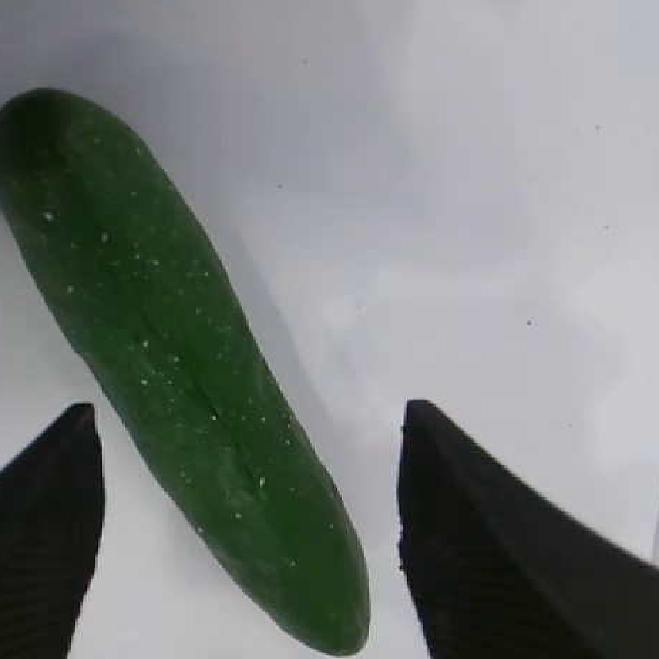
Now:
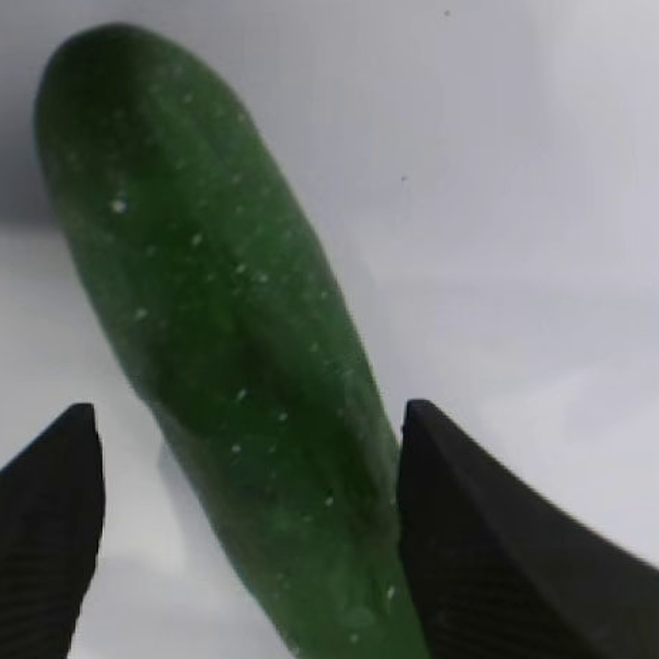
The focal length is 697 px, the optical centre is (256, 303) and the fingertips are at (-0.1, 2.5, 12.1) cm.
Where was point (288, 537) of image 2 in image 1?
[186, 445]
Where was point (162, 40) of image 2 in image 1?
[76, 100]
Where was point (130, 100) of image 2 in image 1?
[53, 143]
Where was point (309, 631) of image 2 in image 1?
[207, 514]
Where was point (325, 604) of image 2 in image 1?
[216, 491]
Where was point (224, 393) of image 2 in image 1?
[133, 344]
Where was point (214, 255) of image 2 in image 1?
[118, 248]
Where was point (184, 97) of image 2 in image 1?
[93, 140]
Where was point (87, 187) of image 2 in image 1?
[25, 203]
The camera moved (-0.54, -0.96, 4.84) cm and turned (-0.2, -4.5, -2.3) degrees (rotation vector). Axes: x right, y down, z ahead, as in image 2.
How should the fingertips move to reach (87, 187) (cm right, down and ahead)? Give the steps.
Same point in image 1: (25, 203)
Lens distortion: small
With the camera's turn undone = (25, 203) rotated by (0.2, 4.5, 2.3) degrees = (88, 195)
Shift in y = 195 - 187 = 8 px, too small to triangulate
Depth ≈ 11.3 cm
Right of the camera = (x - centre x) × depth / focal length = (87 - 256) × 11.3 / 697 = -2.7 cm
Down from the camera = (y - centre y) × depth / focal length = (187 - 303) × 11.3 / 697 = -1.9 cm
From the fingertips = (right, down, depth) - fingertips = (-2.7, -1.9, 11.3) - (-0.1, 2.5, 12.1) = (-2.6, -4.4, -0.8) cm
Would closing now pinch that exact spot? no
